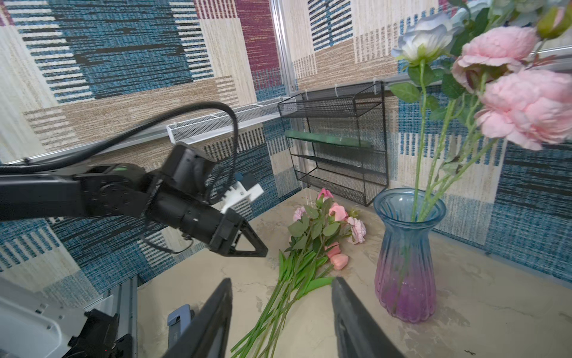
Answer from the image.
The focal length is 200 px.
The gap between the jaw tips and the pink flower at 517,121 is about 289 mm.
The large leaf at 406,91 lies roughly 385 mm from the fingertips.
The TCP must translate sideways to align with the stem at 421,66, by 235 mm to the right.
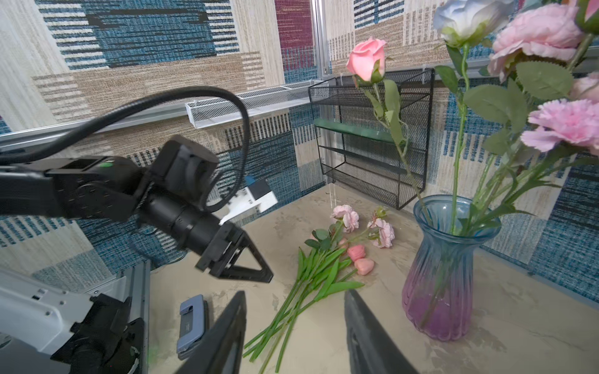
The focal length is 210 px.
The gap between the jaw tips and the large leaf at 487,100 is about 358 mm.
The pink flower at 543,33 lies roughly 346 mm from the fingertips.
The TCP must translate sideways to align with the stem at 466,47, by 244 mm to the right.
